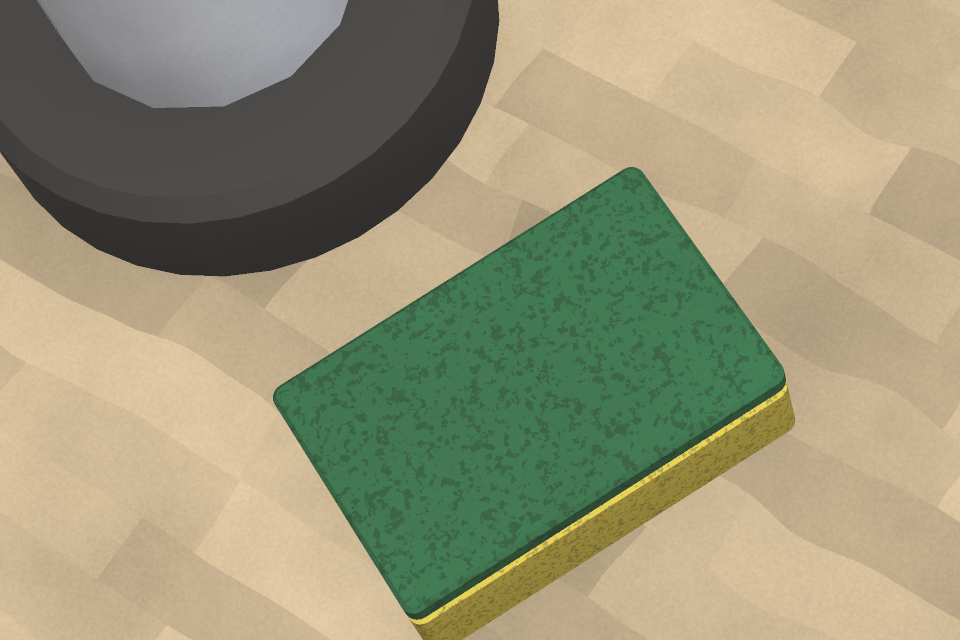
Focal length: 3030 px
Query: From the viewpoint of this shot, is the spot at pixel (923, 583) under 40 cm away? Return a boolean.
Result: false
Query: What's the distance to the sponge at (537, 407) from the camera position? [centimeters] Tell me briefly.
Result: The depth of the sponge at (537, 407) is 58.7 cm.
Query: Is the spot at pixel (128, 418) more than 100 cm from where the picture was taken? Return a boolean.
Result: false
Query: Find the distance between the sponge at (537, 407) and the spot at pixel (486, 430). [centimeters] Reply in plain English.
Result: Straight-line distance, the sponge at (537, 407) to the spot at pixel (486, 430): 1.1 cm.
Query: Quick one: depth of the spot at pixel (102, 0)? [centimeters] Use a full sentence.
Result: In this image, the depth of the spot at pixel (102, 0) is roughly 57.8 cm.
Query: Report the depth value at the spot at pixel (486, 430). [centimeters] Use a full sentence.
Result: The estimated depth of the spot at pixel (486, 430) from the camera is 58.7 cm.
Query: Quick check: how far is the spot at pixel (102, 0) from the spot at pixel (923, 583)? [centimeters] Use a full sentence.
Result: The estimated distance from the spot at pixel (923, 583) to the spot at pixel (102, 0) is 19.4 cm.
